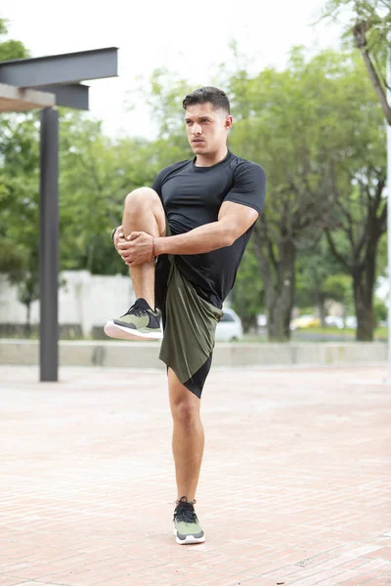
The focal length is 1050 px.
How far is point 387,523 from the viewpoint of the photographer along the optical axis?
18.9ft

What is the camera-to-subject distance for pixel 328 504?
6.36m

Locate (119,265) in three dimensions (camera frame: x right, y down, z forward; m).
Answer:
(-3.64, -1.34, 50.59)

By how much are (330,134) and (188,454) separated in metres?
23.2

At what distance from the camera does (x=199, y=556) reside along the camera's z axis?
4848 millimetres

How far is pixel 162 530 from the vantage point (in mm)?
5477

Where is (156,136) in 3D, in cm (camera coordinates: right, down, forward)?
(-114, -462, 3095)

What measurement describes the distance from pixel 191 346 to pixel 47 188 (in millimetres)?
13054

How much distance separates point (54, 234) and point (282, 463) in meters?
10.3

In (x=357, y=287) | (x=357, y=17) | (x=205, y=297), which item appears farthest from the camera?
(x=357, y=287)

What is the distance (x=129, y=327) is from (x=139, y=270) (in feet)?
1.18

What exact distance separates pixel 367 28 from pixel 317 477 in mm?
7942

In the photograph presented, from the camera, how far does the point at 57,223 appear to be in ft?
58.0

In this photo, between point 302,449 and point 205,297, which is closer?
point 205,297

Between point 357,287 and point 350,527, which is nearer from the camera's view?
point 350,527

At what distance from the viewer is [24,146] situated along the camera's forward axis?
32.9 metres

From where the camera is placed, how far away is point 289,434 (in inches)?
410

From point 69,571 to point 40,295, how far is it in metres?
13.4

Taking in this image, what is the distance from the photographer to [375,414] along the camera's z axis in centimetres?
1259

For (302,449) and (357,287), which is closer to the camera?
(302,449)

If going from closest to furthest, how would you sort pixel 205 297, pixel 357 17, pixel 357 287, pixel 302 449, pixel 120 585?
pixel 120 585 → pixel 205 297 → pixel 302 449 → pixel 357 17 → pixel 357 287

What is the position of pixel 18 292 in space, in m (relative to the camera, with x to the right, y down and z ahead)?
(-7.06, -0.02, 41.88)

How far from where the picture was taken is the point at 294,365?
2505 centimetres
